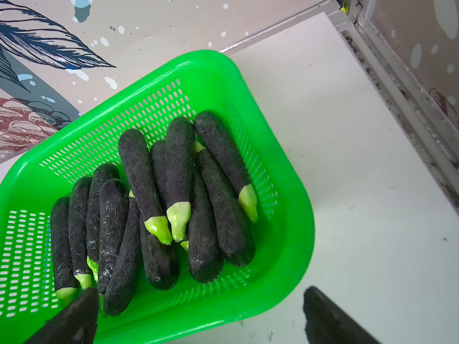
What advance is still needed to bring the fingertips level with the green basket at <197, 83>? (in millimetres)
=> 227 mm
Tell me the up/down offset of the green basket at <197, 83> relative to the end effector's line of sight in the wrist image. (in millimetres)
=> Up: 75 mm
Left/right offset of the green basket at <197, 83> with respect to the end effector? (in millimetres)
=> Left: 7 mm
